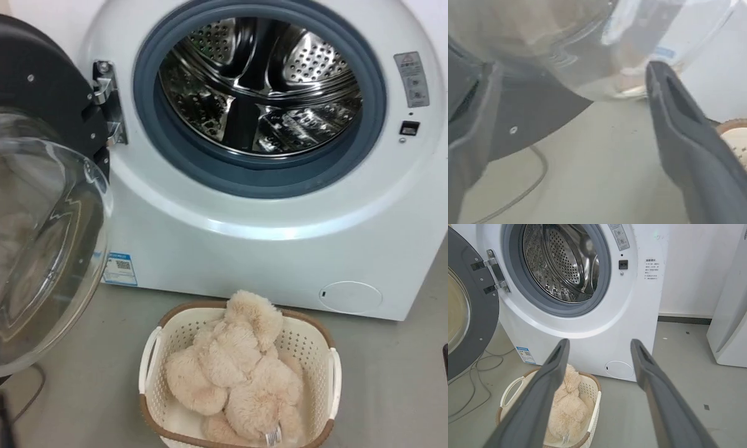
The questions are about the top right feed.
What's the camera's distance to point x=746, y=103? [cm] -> 62.3 cm
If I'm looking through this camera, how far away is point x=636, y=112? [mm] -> 729 mm
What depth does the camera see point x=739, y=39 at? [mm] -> 542 mm
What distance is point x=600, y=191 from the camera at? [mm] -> 623 mm
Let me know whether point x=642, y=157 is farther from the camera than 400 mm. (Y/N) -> Y
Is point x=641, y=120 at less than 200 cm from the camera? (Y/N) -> Y
